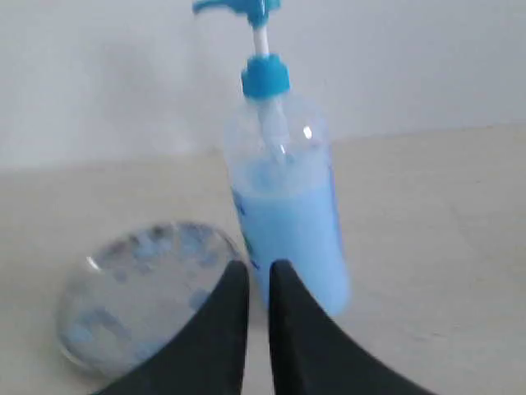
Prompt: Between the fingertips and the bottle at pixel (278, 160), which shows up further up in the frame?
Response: the bottle at pixel (278, 160)

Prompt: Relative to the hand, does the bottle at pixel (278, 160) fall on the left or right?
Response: right

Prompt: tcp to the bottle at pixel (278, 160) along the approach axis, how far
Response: 7.6 inches

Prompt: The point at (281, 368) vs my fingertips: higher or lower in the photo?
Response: lower

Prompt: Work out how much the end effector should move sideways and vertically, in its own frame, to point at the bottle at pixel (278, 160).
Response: right: 0.6 inches / down: 0.8 inches

